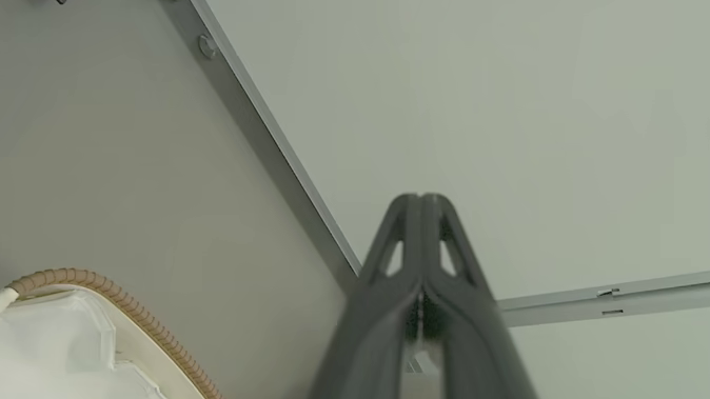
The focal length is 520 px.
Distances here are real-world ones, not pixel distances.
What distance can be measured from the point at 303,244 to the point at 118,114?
0.414 m

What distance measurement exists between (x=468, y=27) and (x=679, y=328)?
0.688 meters

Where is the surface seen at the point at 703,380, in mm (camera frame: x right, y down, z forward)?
(705, 368, 949)

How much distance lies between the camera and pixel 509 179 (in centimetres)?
80.5

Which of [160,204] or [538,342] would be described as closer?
[160,204]

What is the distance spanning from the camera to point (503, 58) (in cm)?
70.1

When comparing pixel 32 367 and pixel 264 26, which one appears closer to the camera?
pixel 32 367

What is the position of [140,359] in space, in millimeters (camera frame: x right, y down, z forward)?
(-198, 149, 487)

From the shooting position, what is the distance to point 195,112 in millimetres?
827

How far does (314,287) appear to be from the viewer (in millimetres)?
987

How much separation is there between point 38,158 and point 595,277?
843 mm

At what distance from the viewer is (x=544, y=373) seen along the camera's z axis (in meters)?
1.041

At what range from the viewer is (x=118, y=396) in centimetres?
49.4

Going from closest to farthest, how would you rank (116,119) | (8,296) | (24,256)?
(8,296)
(24,256)
(116,119)

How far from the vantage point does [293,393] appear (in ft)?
2.714

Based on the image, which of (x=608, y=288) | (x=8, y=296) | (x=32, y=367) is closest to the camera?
(x=8, y=296)

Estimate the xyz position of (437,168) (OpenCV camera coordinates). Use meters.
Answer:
(0.135, -0.050, 0.827)

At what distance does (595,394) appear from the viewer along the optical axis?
104.3 centimetres

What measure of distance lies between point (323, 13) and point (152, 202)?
13.72 inches

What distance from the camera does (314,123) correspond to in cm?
83.7

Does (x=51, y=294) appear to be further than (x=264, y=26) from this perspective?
No

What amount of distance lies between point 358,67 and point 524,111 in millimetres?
251

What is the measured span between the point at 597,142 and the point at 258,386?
0.631 metres
